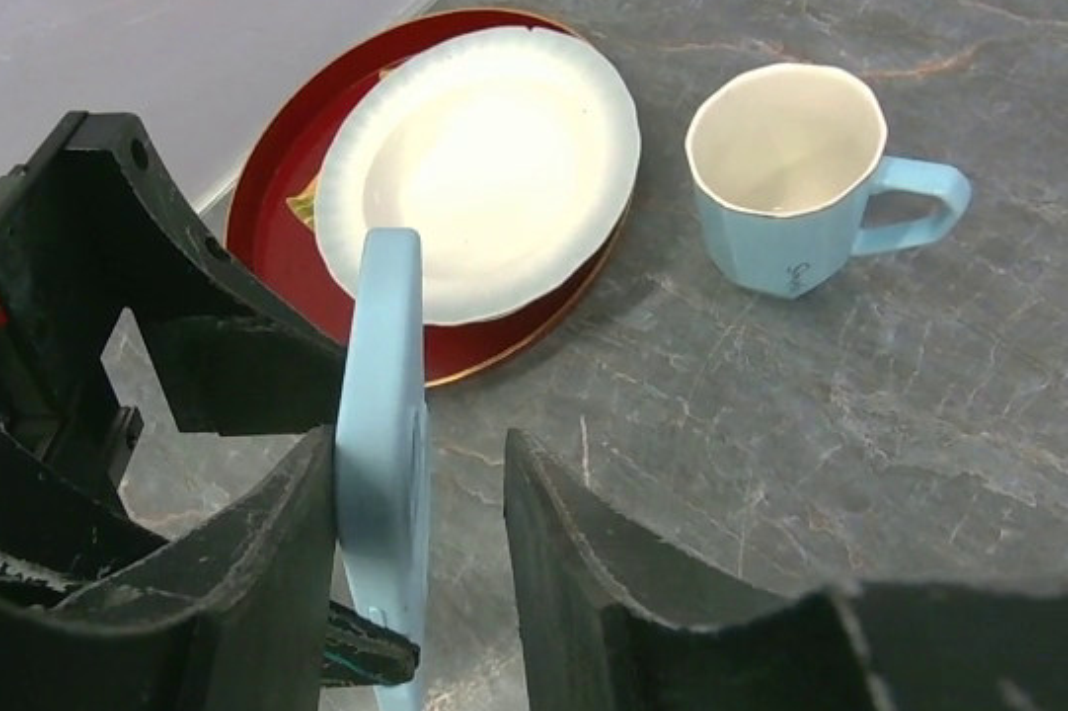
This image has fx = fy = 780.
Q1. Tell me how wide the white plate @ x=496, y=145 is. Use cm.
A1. approx. 20.4 centimeters

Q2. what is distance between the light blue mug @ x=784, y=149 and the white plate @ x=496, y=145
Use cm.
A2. approx. 18.2 centimeters

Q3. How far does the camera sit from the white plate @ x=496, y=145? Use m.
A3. approx. 0.497 meters

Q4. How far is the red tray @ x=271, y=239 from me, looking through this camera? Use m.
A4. approx. 0.585 meters

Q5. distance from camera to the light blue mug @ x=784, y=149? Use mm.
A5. approx. 373 millimeters

